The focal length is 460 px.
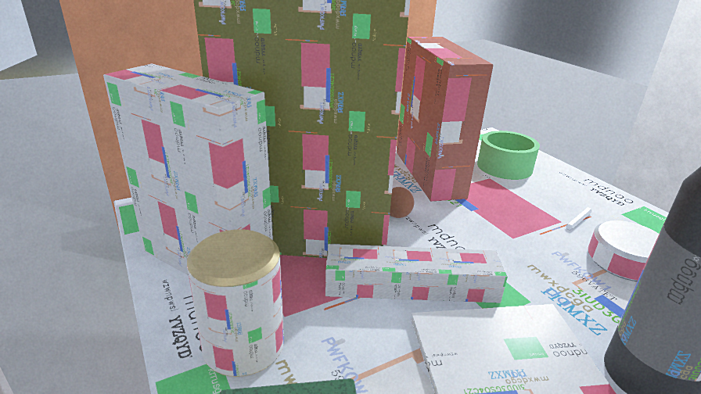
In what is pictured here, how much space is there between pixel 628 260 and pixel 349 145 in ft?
1.13

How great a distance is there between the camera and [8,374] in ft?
4.68

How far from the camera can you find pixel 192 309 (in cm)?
47.1

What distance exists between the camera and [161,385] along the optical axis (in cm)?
39.2

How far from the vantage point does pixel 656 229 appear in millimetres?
636

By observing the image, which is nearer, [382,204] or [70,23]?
[382,204]

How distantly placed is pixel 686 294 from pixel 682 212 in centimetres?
6.1

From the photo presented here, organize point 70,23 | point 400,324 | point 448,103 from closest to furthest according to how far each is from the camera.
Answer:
point 400,324 → point 448,103 → point 70,23

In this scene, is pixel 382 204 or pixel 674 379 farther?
pixel 382 204

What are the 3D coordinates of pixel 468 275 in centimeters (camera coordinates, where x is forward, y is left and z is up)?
(47.7, -12.2, -8.1)

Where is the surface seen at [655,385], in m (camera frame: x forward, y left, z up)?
(0.381, -0.252, -0.156)

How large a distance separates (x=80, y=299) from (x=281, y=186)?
1.58 meters

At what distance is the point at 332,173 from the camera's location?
494 mm

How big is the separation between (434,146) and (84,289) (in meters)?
1.65

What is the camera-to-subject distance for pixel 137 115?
44.0 centimetres

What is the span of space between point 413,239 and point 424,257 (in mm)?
94

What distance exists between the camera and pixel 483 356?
420mm

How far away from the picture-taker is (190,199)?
1.478ft

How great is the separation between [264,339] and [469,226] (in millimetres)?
342

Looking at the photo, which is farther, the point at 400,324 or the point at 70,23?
the point at 70,23

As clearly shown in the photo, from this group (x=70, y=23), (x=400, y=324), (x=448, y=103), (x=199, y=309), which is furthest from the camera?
(x=70, y=23)

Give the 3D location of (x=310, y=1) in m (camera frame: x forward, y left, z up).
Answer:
(0.409, 0.036, 0.174)

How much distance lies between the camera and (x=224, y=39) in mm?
431
